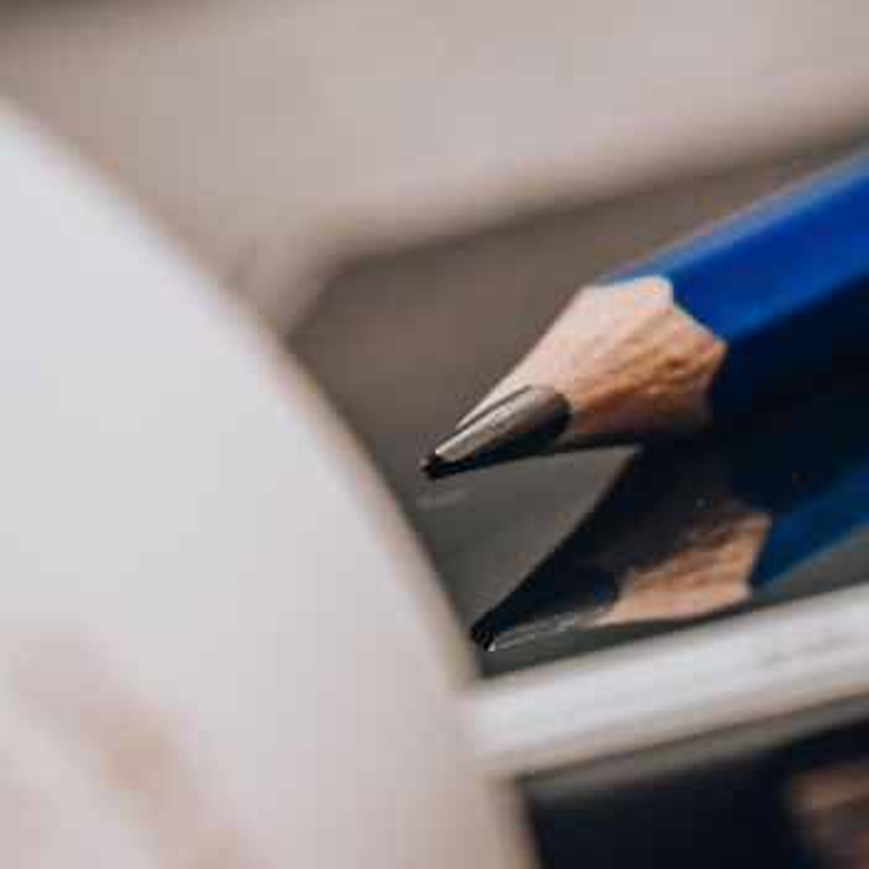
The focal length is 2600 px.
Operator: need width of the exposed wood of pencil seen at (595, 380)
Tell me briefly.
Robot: 0.006m
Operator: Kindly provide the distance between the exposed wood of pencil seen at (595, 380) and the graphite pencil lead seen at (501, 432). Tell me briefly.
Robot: About 0.005m apart.
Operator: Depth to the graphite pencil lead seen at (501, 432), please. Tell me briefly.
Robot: 0.102m or so.
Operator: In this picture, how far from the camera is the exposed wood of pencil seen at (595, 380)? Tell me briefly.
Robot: Roughly 0.104m from the viewpoint.
